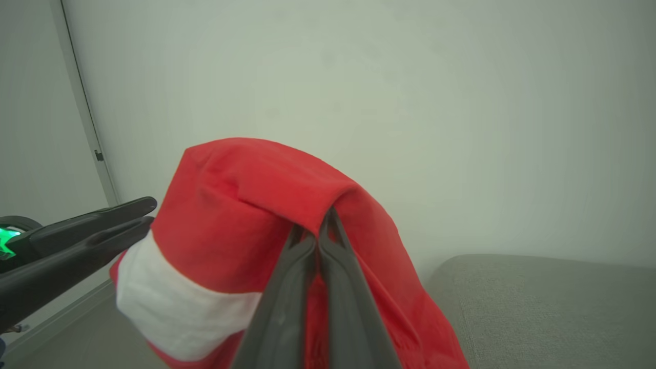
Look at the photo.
<question>Find the distance between pixel <185, 31> and the camera.
A. 13.9 cm
B. 55.2 cm
C. 27.7 cm
D. 109.7 cm</question>
<answer>B</answer>
<question>Tell me how far it is between the red cloth @ <241, 204> and pixel <570, 56>.
A. 15.4 cm
B. 23.5 cm
C. 55.0 cm
D. 36.0 cm</question>
<answer>C</answer>
<question>Check which of pixel <570, 56> and the red cloth @ <241, 204> is farther from the camera.
A. the red cloth @ <241, 204>
B. pixel <570, 56></question>
<answer>B</answer>
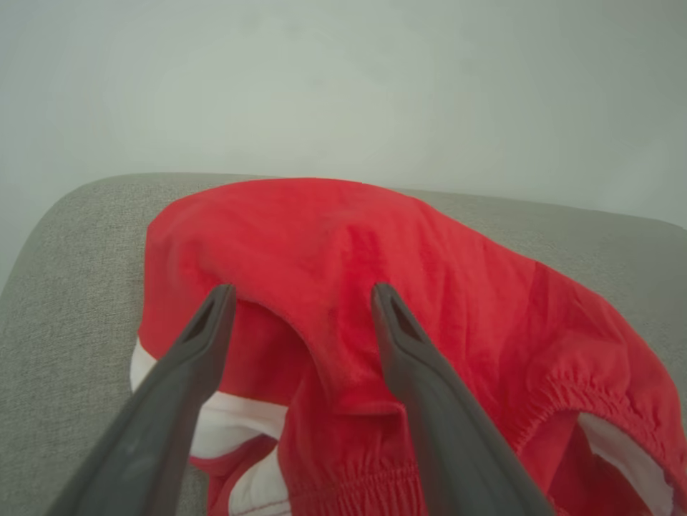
<question>Find the distance between the seat @ <59, 251> and the camera.
A. 10.0 cm
B. 20.4 cm
C. 4.9 cm</question>
<answer>B</answer>
<question>Tell me how far it is between pixel <388, 176> and the seat @ <59, 251>.
A. 35.4 cm
B. 66.3 cm
C. 18.9 cm</question>
<answer>A</answer>
<question>Check which of pixel <556, 46> and pixel <260, 56> is farther from the camera.
A. pixel <260, 56>
B. pixel <556, 46></question>
<answer>B</answer>
